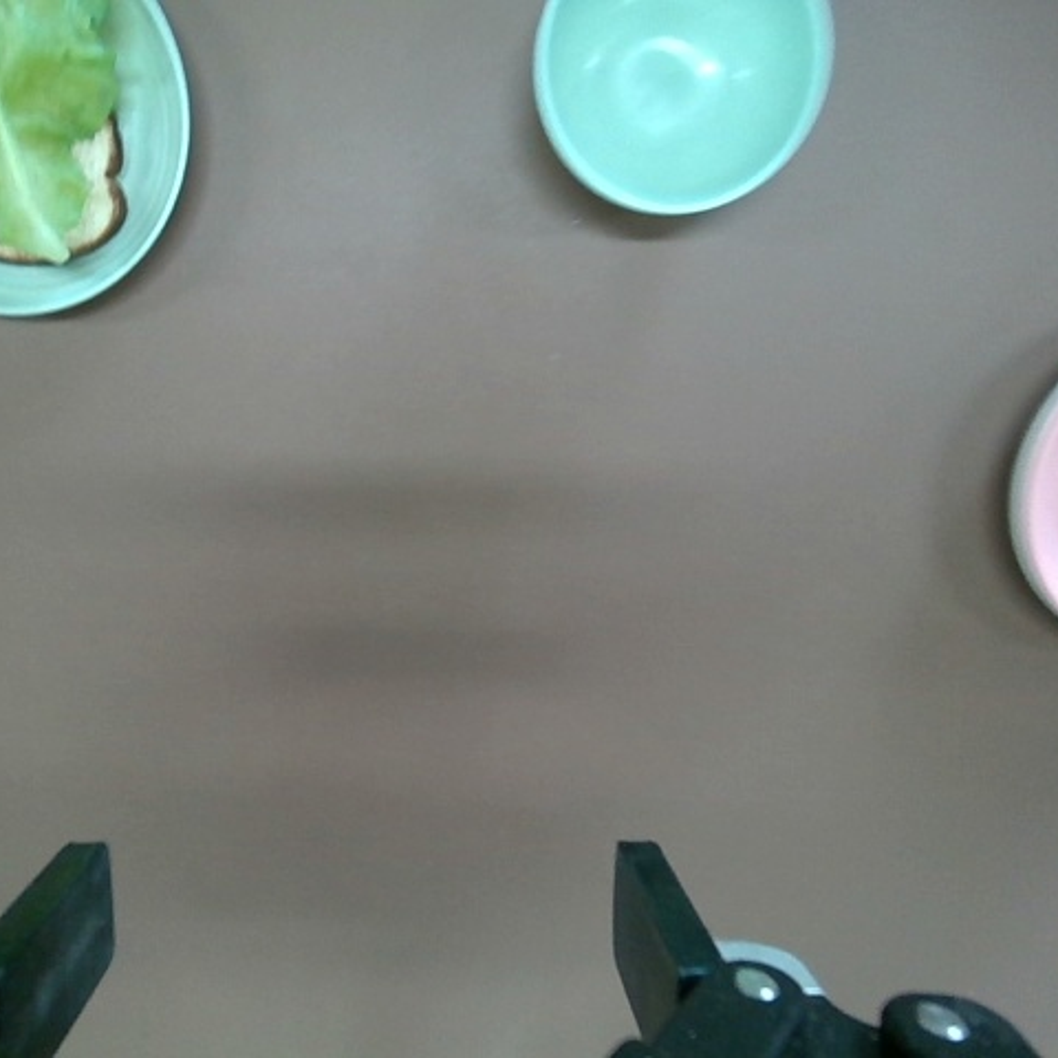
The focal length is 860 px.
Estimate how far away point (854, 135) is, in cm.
44.9
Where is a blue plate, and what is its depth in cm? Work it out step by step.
Location: (673, 104)
Edges: (538, 106), (821, 106)
Size in the image = 821 - 538 = 283 px
Physical size ≈ 13.4 cm
Distance = focal length · physical size / size in the image = 860 · 13.4 / 283 = 40.7 cm
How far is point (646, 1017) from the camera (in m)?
0.127
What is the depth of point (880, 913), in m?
0.557
